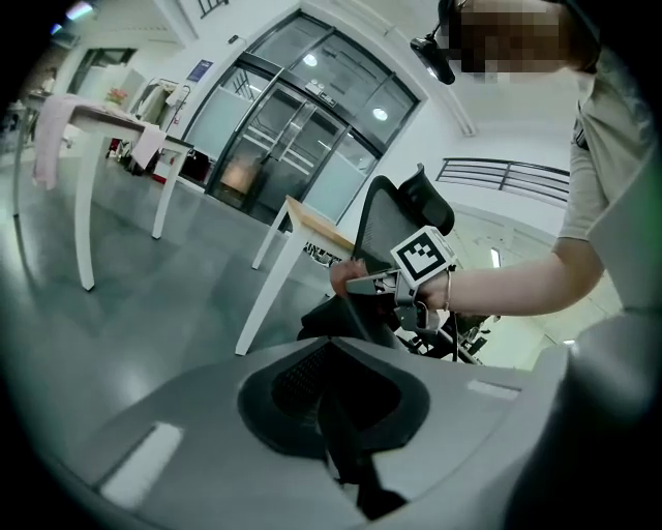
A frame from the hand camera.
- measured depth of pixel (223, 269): 1.118 m
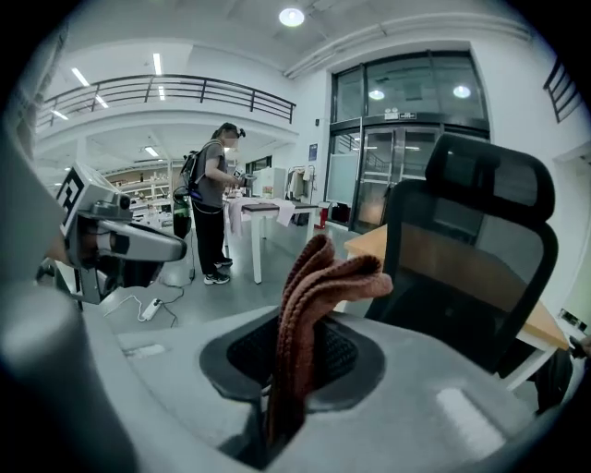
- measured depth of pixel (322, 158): 3.121 m
